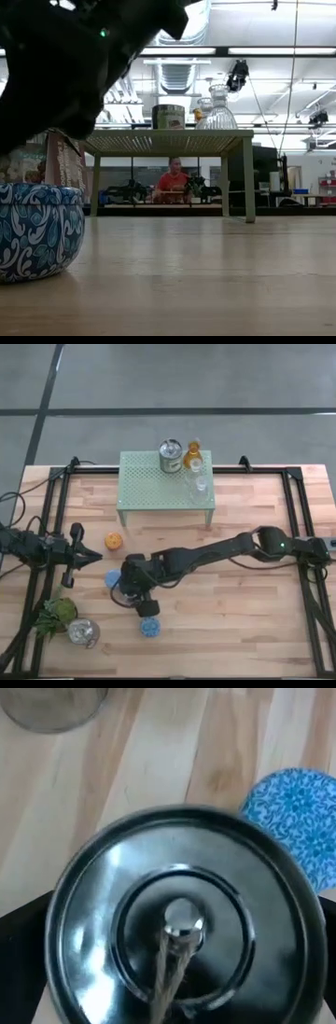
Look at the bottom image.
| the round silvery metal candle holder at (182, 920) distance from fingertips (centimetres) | 3.6 |
